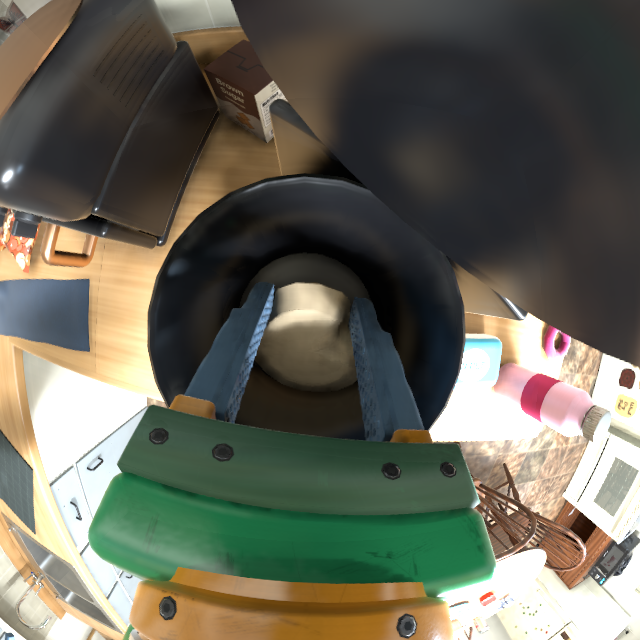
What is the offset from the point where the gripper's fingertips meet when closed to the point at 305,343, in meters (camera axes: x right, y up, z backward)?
(-0.004, -0.025, -0.005)

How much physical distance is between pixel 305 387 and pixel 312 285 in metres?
0.076

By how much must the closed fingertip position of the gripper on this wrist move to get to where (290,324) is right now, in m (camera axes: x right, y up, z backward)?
(-0.013, -0.013, 0.001)

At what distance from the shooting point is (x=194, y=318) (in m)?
0.144

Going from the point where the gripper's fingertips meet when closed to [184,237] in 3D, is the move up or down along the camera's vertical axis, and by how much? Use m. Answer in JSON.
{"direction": "up", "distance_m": 0.025}

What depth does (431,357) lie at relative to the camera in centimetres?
13.8

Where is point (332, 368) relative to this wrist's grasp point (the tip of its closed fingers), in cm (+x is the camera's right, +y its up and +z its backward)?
(1.3, -4.1, -1.1)

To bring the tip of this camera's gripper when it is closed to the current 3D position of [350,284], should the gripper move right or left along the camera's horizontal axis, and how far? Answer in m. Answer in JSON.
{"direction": "right", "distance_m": 0.027}

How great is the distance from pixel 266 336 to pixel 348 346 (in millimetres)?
51

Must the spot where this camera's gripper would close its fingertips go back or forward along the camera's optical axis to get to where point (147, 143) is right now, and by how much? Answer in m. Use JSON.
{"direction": "forward", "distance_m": 0.068}

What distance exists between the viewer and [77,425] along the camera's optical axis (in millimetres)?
707

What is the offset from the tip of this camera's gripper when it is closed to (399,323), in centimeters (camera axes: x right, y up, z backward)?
(5.4, -1.3, -0.3)

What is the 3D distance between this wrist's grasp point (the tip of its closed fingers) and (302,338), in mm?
23

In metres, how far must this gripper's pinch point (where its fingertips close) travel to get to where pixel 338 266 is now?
0.047

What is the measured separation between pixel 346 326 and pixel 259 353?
0.203 feet

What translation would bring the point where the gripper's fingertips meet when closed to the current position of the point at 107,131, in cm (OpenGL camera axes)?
(-19.4, 16.6, -0.1)

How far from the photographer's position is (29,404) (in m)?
0.478

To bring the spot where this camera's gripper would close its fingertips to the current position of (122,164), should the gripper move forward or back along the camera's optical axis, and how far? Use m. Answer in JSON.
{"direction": "forward", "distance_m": 0.046}

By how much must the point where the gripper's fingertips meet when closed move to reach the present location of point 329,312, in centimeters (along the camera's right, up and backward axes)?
(1.0, -0.6, 0.8)

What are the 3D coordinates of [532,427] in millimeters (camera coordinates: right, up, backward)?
(468, -237, -468)
